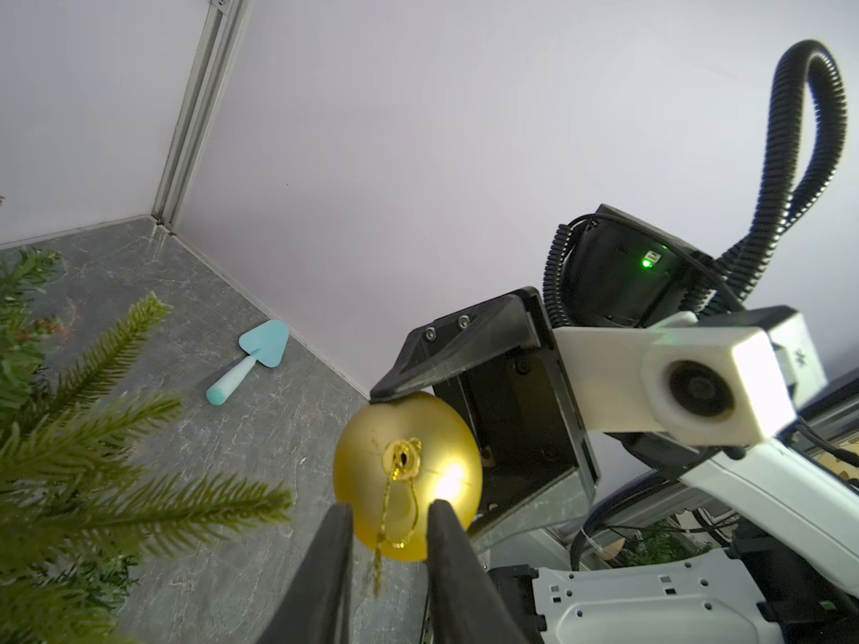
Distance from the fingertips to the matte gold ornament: two centimetres.
